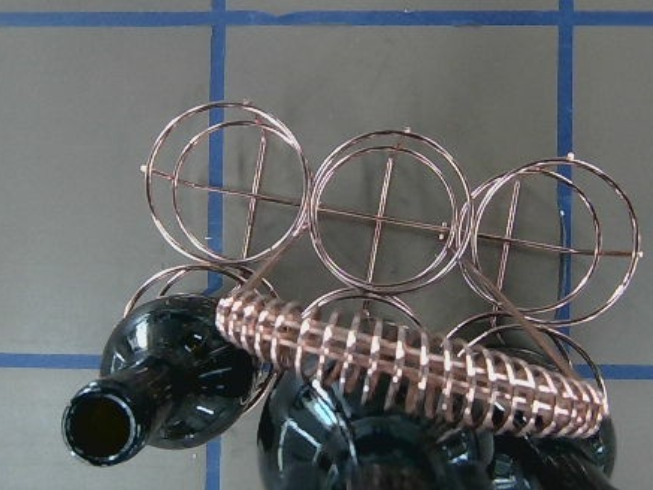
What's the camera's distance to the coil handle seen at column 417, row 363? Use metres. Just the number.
0.157

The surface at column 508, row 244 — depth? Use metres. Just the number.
0.467

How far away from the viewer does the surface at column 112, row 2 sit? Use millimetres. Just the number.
480

